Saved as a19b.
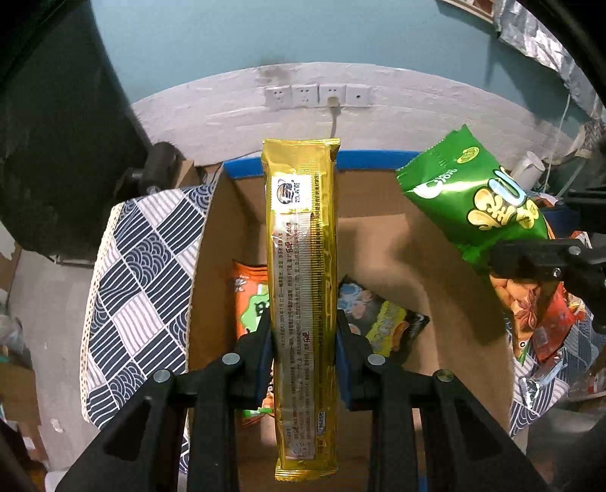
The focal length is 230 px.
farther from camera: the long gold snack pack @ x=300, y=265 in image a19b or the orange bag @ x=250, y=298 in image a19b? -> orange bag
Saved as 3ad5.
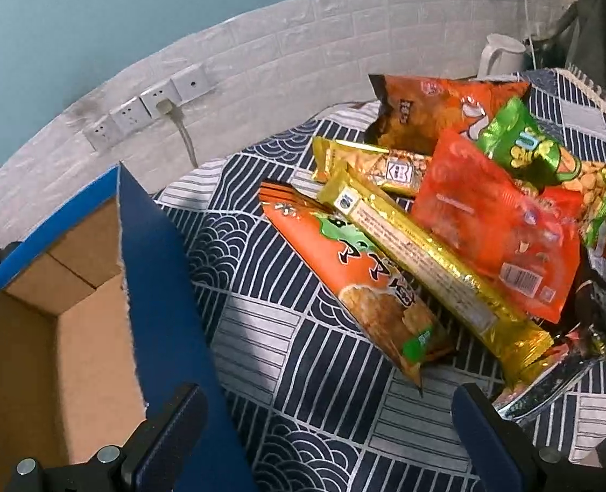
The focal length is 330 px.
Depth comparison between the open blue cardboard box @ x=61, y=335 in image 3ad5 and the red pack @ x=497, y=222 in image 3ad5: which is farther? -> open blue cardboard box
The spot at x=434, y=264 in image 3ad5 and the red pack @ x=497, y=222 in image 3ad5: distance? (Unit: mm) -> 57
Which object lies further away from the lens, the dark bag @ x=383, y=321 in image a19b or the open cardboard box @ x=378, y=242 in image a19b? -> open cardboard box
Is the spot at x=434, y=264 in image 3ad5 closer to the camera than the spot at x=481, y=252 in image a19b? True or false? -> False
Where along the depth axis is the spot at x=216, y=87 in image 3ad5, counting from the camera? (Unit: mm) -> 737
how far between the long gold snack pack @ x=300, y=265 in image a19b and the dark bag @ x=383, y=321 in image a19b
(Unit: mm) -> 150
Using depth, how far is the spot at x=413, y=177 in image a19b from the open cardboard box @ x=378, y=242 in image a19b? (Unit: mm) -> 199
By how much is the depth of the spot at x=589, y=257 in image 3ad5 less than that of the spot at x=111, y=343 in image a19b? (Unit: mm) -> 60
